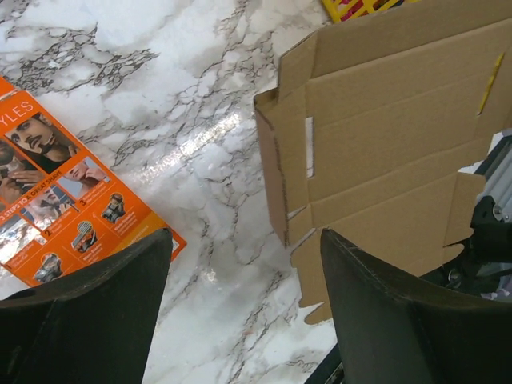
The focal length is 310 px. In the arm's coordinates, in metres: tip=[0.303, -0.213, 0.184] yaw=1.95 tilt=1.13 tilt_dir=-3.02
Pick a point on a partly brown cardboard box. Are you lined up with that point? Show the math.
Partly brown cardboard box: pixel (390, 83)
Going straight down, the gripper lands at: (168, 246)
Offset right in the image ≈ 0.070 m
Offset up in the image ≈ 0.082 m
Image right, in the arm's axes = (cos(yaw), sin(yaw)) = (cos(1.95), sin(1.95)) = (-0.370, 0.929)
Image up, in the arm's axes = (-sin(yaw), cos(yaw)) = (-0.929, -0.370)
Move = offset right * image right + offset up * image up = 0.070 * (-0.370, 0.929) + 0.082 * (-0.929, -0.370) = (-0.102, 0.035) m
Target = tip + move = (0.303, -0.213) + (-0.102, 0.035) = (0.201, -0.178) m
Distance to move = sqrt((-0.102)^2 + 0.035^2) = 0.108 m
Lined up (within 0.02 m)? 0.108 >= 0.02, so no
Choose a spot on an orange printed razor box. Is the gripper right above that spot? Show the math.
Orange printed razor box: pixel (68, 214)
Going straight down, the gripper lands at: (168, 246)
Offset right in the image ≈ -0.082 m
Offset up in the image ≈ 0.023 m
Image right, in the arm's axes = (cos(yaw), sin(yaw)) = (cos(1.95), sin(1.95)) = (-0.370, 0.929)
Image up, in the arm's axes = (-sin(yaw), cos(yaw)) = (-0.929, -0.370)
Move = offset right * image right + offset up * image up = -0.082 * (-0.370, 0.929) + 0.023 * (-0.929, -0.370) = (0.009, -0.085) m
Target = tip + move = (0.303, -0.213) + (0.009, -0.085) = (0.312, -0.298) m
Distance to move = sqrt(0.009^2 + (-0.085)^2) = 0.085 m
Lined up (within 0.02 m)? 0.085 >= 0.02, so no
